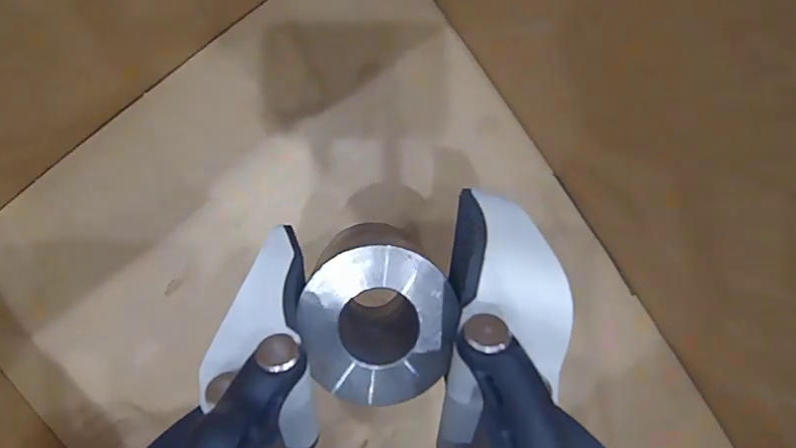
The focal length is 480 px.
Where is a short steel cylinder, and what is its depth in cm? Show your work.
Location: (378, 370)
Endpoints: (355, 247), (403, 401)
Size in pixels = sqrt((403 - 355)**2 + (401 - 247)**2) = 161 px
Real size ~ 3.8 cm
Depth = focal length * real size / size in pixels = 480 * 3.8 / 161 = 11.3 cm
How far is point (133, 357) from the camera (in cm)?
18.5
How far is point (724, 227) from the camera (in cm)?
10.6
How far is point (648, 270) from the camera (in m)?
0.159
